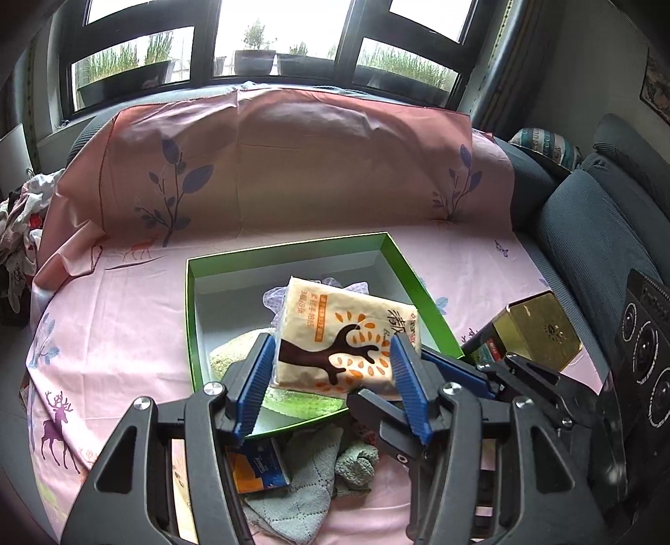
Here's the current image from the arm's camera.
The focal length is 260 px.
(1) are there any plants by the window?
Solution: yes, there are potted plants lined up outside the window.
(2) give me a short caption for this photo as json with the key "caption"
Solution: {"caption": "a gripper holding a cream tissue pack over an open green-edged box on a pink sofa cover"}
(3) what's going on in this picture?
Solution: a black gripper with blue fingertips is holding a cream and orange pack above an open box on a sofa draped in pink fabric, with a few cloths and other items around it.
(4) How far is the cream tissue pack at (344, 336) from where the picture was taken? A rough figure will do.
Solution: approx. 5 in
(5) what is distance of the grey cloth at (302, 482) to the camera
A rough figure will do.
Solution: approx. 7 in
